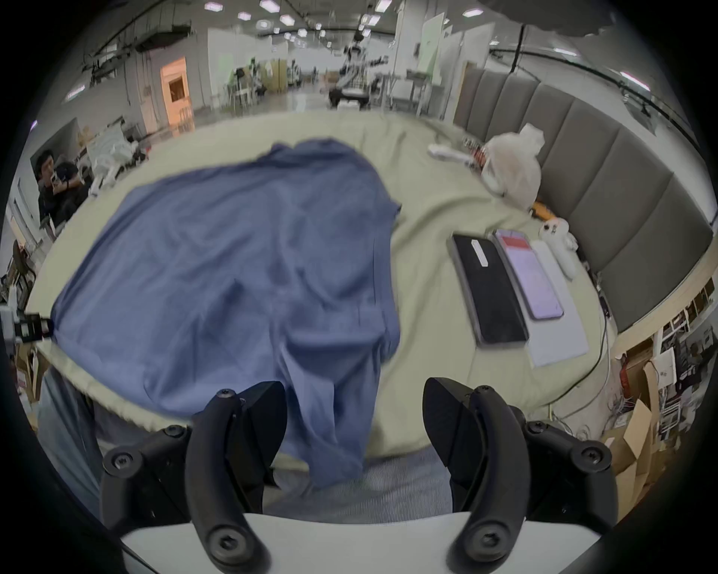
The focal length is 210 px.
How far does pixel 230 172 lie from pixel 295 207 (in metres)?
0.21

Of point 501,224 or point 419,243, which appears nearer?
point 419,243

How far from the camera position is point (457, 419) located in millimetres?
73

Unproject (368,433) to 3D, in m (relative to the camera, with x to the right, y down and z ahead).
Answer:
(0.007, 0.112, 0.139)

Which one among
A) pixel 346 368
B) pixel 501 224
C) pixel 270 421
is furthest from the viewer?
pixel 501 224

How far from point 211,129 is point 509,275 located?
1.14 meters

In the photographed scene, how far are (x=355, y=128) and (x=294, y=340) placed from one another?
65.5cm

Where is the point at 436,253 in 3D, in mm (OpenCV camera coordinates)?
(97, -43, 256)

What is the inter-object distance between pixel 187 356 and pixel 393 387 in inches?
7.26

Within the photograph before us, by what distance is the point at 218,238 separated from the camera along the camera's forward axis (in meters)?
0.24

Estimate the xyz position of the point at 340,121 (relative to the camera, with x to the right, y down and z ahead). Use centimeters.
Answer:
(-6.6, -57.8, 59.1)

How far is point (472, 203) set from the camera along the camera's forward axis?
34.0 centimetres

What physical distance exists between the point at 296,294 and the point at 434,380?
0.462 ft

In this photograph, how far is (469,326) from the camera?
8.01 inches

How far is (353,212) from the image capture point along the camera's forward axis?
0.28 meters

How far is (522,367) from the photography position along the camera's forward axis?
0.586ft

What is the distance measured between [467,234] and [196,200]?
1.479ft

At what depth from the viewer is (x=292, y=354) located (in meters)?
0.16

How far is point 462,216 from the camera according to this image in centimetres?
30.9

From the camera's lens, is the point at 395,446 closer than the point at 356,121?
Yes

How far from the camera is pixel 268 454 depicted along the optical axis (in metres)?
0.07

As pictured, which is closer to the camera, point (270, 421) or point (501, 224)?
point (270, 421)

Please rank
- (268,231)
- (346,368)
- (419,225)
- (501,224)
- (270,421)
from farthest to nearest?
(501,224) > (419,225) > (268,231) > (346,368) > (270,421)
